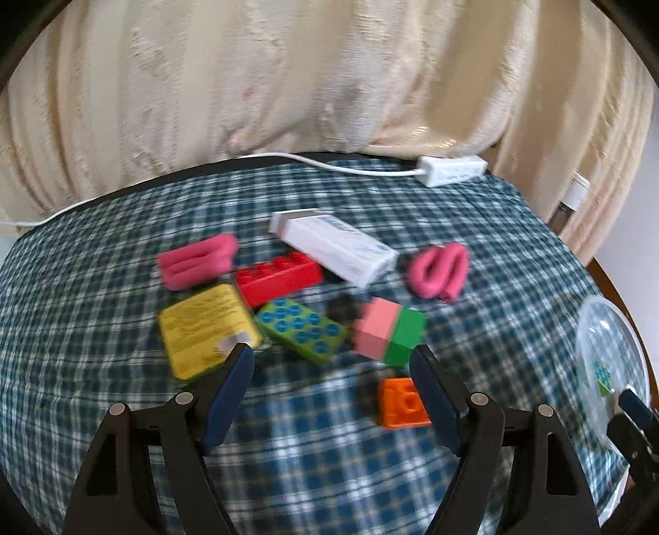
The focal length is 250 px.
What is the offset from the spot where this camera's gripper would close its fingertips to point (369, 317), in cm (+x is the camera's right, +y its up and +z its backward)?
(2.6, 0.9, -3.5)

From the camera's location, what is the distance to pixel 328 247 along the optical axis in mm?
198

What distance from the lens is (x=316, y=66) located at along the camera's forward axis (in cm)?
24.4

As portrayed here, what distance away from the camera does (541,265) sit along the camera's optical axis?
267 mm

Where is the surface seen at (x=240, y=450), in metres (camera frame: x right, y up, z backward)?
(-0.057, -0.108, -0.126)

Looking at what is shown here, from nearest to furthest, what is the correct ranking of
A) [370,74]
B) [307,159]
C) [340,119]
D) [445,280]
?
[445,280] → [370,74] → [340,119] → [307,159]

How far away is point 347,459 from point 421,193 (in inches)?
13.76

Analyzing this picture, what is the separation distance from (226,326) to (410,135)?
0.41m

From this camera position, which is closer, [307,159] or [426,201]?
[426,201]

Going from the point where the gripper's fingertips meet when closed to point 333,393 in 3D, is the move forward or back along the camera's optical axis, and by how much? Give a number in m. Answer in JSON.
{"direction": "forward", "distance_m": 0.028}

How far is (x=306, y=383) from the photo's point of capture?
0.530ft

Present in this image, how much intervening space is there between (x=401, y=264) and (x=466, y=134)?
257 millimetres

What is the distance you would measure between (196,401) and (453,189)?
1.439ft

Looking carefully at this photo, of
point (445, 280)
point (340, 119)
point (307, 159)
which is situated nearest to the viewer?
point (445, 280)

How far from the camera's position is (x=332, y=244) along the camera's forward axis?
0.643 ft

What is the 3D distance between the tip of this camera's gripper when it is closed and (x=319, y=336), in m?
0.04

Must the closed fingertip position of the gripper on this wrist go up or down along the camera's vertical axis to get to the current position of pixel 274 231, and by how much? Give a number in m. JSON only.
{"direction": "up", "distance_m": 0.078}

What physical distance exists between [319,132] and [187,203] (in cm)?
22.5

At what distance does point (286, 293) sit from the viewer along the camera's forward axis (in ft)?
0.63

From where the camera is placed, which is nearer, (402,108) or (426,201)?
(426,201)

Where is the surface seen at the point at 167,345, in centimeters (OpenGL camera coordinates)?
(-10.5, -4.3, -13.5)

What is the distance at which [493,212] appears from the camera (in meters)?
0.34

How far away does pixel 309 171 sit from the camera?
36.3cm

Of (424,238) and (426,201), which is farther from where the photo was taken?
(426,201)

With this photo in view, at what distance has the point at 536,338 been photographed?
19.3 centimetres

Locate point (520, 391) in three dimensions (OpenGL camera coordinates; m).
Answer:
(0.165, -0.098, -0.158)

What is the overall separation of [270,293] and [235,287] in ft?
0.09
